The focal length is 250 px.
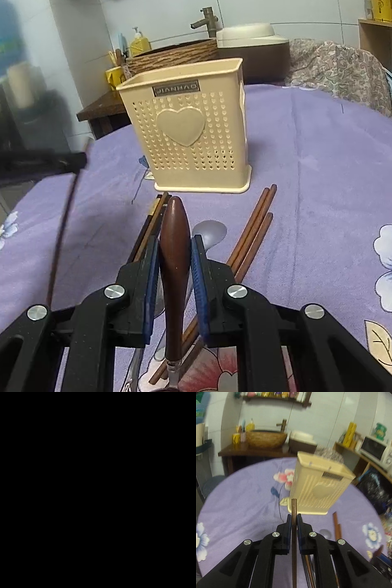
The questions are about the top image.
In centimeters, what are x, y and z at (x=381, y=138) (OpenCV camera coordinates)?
(32.2, -8.9, 34.2)

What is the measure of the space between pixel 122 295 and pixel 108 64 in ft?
4.29

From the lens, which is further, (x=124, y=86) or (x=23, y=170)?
(x=124, y=86)

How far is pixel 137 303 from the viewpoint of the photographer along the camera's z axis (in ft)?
0.25

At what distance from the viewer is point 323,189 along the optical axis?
0.958 feet

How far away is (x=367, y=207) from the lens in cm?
25.0

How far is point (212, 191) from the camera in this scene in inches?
13.08

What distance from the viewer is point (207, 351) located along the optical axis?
17.4 centimetres

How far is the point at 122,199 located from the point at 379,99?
854 mm

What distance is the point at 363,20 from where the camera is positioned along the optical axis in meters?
0.79

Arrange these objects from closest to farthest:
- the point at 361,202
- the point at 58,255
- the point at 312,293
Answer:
the point at 312,293 < the point at 361,202 < the point at 58,255

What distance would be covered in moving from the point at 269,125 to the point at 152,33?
982 millimetres

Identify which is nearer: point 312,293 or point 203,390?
point 203,390

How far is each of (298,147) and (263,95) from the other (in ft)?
0.76

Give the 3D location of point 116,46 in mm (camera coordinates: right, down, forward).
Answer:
(-409, -785, 1122)

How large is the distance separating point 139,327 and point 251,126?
1.443 ft

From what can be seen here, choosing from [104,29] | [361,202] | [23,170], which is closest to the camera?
[23,170]

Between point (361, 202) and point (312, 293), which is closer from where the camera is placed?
point (312, 293)

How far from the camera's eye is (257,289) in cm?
21.2

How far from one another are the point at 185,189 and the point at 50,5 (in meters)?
0.97

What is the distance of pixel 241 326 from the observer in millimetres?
71

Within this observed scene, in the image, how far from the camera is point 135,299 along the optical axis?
0.08m

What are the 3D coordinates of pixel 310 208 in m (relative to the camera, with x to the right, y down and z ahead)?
(0.133, 0.016, 0.274)
